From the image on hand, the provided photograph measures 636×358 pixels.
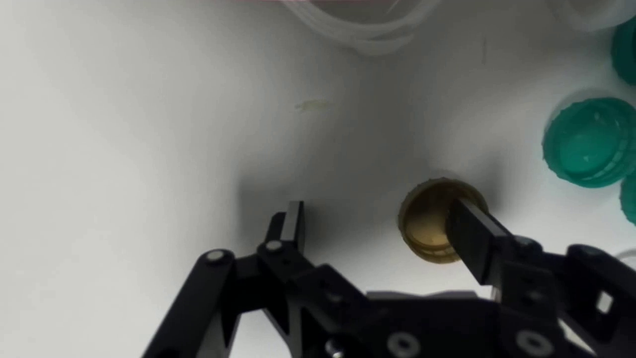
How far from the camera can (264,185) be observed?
6.19 inches

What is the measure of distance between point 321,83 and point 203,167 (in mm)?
65

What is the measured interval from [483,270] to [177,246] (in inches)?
5.25

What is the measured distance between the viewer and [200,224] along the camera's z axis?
159 mm

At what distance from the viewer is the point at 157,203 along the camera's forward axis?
0.16 meters

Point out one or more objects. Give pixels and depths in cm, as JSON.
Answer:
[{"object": "brown bottle cap", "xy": [422, 225], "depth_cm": 16.4}]

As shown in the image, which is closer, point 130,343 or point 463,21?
point 463,21

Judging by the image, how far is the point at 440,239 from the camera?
0.544ft

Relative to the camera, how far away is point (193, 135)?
152 millimetres

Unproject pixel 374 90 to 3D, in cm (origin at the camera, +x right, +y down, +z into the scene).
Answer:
(2.7, -3.9, 15.2)

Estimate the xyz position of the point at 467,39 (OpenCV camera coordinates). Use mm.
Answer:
(68, -61, 150)

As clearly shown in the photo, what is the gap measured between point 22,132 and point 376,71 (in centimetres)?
15.7

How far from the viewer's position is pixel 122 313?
16.6 cm

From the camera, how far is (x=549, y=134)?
0.519 ft

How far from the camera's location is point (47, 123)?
0.486 feet

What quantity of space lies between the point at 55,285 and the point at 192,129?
101 mm
